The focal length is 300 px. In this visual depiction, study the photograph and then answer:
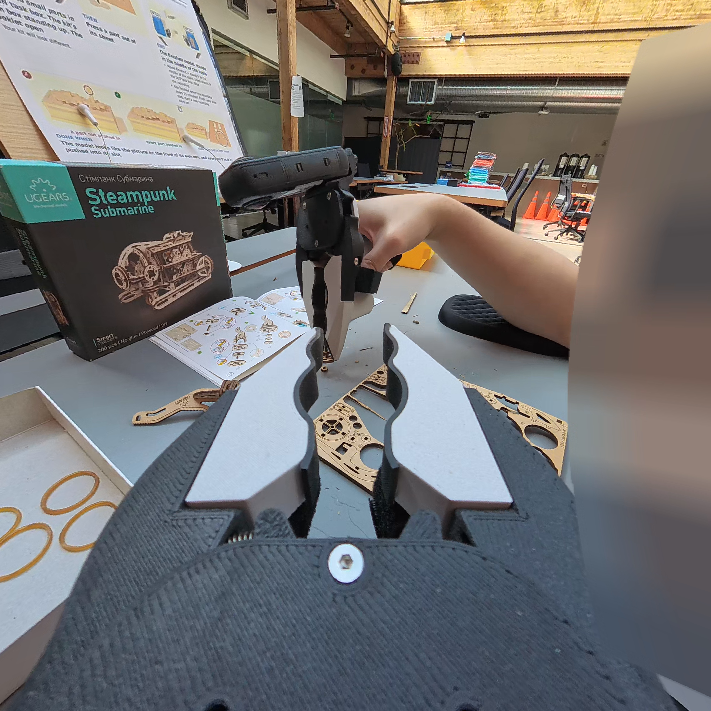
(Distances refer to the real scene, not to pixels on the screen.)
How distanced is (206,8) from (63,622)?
251.54 inches

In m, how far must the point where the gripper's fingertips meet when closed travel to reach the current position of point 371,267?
0.157

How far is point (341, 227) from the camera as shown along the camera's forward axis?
0.856 ft

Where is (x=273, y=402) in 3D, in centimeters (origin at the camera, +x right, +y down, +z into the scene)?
(-2.4, 1.4, 8.9)

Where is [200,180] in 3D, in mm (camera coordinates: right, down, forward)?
(-179, -202, 345)

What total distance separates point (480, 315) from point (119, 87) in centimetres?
55.0

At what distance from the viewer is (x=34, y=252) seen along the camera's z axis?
24.7 cm

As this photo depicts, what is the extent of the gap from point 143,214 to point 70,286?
0.097 metres

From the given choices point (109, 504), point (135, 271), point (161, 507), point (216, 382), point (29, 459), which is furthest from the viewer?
point (135, 271)

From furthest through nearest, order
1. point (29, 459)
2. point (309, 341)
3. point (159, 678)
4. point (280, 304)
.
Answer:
point (280, 304) → point (29, 459) → point (309, 341) → point (159, 678)

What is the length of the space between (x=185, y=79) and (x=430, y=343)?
0.526 metres

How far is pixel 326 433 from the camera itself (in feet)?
0.800

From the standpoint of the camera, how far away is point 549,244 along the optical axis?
4851 millimetres

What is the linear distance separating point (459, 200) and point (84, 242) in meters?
1.769

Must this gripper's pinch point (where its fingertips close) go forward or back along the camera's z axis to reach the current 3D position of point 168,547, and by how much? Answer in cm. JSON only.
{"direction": "back", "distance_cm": 9.7}

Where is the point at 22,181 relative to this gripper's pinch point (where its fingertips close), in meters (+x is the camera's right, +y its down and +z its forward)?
(-0.248, -0.116, 0.070)

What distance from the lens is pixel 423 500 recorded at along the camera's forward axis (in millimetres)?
67

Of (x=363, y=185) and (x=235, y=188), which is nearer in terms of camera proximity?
(x=235, y=188)

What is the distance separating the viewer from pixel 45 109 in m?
0.308

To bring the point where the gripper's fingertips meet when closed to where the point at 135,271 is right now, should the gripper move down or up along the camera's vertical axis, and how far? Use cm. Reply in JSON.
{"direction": "up", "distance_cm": 7.4}

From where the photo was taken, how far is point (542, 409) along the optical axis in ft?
0.977

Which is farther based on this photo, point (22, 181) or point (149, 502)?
point (22, 181)

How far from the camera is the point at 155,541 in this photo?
5.7 centimetres

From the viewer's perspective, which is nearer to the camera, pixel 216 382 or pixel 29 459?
pixel 29 459

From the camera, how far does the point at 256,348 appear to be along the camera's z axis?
1.092 ft

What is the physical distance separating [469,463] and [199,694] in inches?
2.35

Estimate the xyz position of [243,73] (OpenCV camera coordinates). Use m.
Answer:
(-1.842, -4.653, 4.922)
